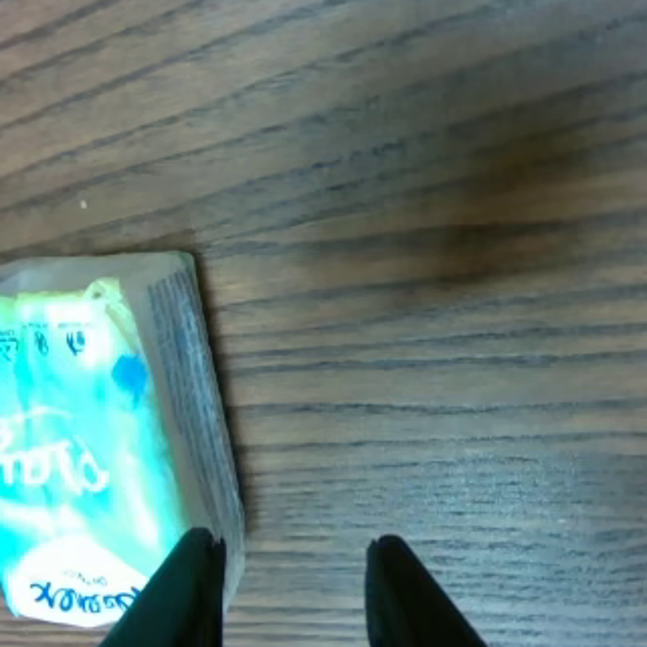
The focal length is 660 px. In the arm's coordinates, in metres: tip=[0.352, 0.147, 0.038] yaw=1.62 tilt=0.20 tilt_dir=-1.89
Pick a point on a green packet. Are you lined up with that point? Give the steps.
Green packet: at (61, 340)
Spot straight below the gripper: (355, 419)
Gap right in the picture ≈ -0.047 m
Gap up in the picture ≈ 0.024 m
Picture right, in the arm's axes = (cos(yaw), sin(yaw)) = (cos(1.62), sin(1.62)) = (-0.049, 0.999)
Picture up, in the arm's axes = (-sin(yaw), cos(yaw)) = (-0.999, -0.049)
Move = gap right × picture right + gap up × picture up = -0.047 × (-0.049, 0.999) + 0.024 × (-0.999, -0.049) = (-0.022, -0.048) m
Target = tip + move = (0.352, 0.147) + (-0.022, -0.048) = (0.330, 0.099) m
Length of the move = √((-0.022)² + (-0.048)²) = 0.053 m
Lined up (within 0.02 m)? 0.053 ≥ 0.02, so no
